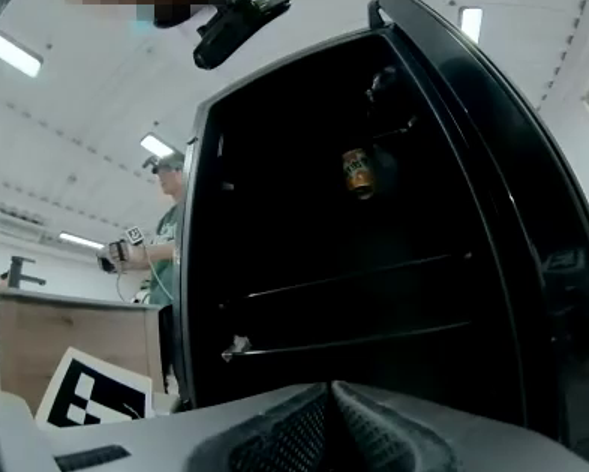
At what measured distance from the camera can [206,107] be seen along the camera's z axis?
17.06 inches

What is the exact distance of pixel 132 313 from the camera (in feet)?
2.226

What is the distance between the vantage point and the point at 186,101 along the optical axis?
7.843 ft

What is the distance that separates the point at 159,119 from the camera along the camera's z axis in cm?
252.7

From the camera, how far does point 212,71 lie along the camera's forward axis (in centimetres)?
204.5

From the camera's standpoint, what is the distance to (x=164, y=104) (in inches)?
92.78

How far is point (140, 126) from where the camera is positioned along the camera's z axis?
2556 millimetres
